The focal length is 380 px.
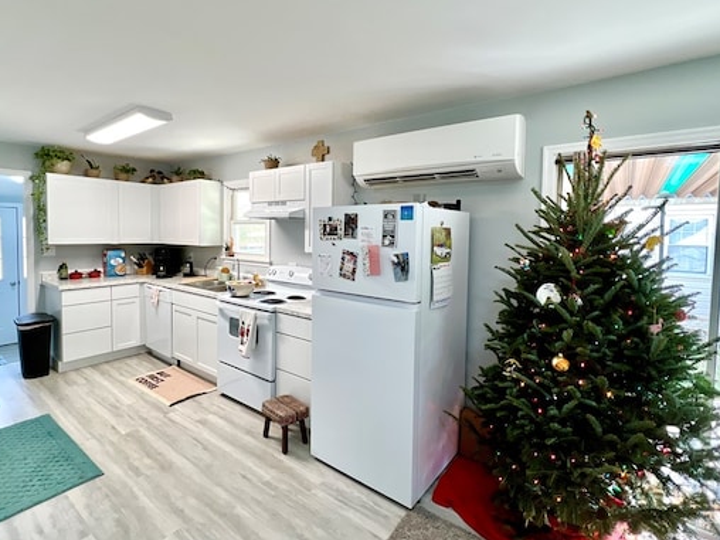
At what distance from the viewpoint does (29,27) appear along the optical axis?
1621 millimetres

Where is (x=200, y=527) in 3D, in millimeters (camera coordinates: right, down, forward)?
(-859, 1368, 2095)

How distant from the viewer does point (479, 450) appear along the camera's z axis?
264cm

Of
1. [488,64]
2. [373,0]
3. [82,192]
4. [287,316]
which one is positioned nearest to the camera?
[373,0]

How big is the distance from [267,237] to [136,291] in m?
1.72

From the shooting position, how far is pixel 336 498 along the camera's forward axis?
7.77 feet

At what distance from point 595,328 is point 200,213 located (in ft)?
12.9

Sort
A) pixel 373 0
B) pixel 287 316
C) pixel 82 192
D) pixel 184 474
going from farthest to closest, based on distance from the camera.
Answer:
pixel 82 192, pixel 287 316, pixel 184 474, pixel 373 0

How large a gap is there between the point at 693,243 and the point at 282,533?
2.77 metres

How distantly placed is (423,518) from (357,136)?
2777 millimetres

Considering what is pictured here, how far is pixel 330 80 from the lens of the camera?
228cm

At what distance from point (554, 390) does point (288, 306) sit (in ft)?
6.28

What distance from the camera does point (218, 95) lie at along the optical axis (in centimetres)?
252

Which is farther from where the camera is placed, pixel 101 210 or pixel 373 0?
pixel 101 210

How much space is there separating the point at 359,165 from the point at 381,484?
2160 millimetres

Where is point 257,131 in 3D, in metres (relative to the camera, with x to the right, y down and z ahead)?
(-0.95, -1.29, 3.41)

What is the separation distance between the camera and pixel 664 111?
84.6 inches

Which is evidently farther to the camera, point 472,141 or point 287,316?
point 287,316

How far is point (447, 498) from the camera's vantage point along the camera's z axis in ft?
7.87

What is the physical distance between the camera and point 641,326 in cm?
181

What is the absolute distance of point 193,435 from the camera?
2.90 meters

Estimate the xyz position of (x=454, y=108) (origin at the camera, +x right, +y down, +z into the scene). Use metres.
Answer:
(0.68, -1.19, 2.78)

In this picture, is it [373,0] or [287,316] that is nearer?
[373,0]
